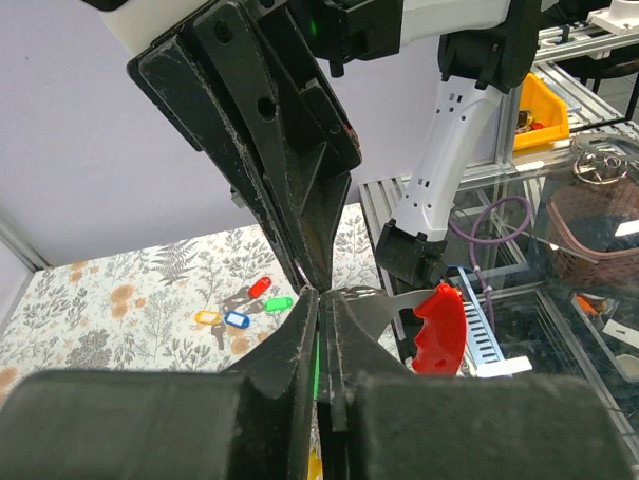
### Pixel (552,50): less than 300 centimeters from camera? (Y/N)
Y.

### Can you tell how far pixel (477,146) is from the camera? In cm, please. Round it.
Approx. 82 centimeters.

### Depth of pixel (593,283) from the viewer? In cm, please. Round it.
Approx. 60 centimeters.

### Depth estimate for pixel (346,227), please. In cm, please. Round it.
Approx. 79 centimeters.

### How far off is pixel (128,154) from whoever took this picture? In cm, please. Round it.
Approx. 78 centimeters.

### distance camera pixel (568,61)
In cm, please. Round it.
Approx. 121 centimeters.

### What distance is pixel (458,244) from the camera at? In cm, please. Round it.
Approx. 71 centimeters.

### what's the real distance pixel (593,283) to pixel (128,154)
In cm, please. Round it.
Approx. 82 centimeters.

